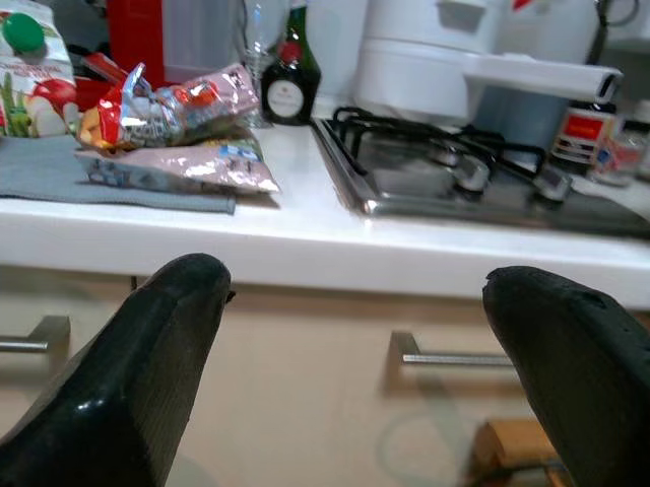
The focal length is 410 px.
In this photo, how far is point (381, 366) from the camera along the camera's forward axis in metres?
0.318

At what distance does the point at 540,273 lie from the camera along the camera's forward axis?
0.089m

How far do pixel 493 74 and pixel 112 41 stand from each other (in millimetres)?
470

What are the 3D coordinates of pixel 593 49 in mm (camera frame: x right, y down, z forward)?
(398, -284, 612)

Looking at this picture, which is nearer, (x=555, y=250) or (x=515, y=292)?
(x=515, y=292)

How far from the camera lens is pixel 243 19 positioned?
2.005 ft

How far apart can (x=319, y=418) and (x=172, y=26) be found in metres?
0.480

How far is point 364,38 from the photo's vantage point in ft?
1.903

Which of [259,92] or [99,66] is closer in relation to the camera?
[99,66]

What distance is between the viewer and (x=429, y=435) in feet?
1.168

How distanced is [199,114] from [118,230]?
0.367 ft

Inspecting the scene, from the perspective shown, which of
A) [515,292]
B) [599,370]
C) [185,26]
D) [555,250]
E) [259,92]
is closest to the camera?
[599,370]

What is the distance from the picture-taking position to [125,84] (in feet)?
0.871

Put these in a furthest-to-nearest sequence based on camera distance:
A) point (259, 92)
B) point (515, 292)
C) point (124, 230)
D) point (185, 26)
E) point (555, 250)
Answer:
point (259, 92) > point (185, 26) > point (555, 250) > point (124, 230) > point (515, 292)

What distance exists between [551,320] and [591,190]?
0.564 meters

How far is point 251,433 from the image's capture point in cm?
33.7

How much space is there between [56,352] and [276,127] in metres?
0.449

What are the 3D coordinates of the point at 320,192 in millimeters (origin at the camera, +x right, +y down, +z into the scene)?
(-5, -40, 350)

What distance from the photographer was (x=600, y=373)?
0.065 metres

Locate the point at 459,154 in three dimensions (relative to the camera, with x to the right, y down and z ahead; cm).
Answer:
(14.8, -9.4, 45.5)

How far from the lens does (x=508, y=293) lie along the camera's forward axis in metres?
0.094

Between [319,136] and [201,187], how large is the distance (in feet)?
1.177

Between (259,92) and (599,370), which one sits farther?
(259,92)
